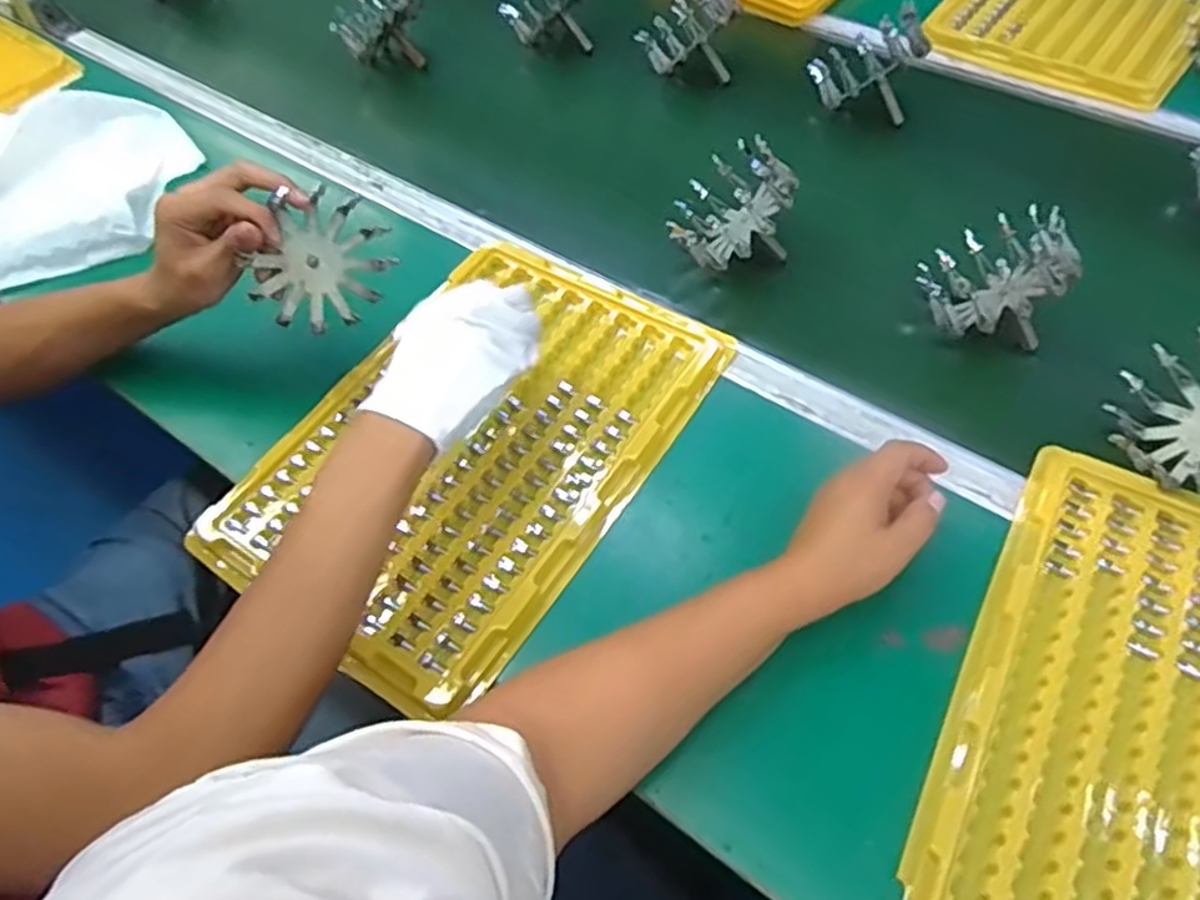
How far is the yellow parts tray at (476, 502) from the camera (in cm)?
61.7
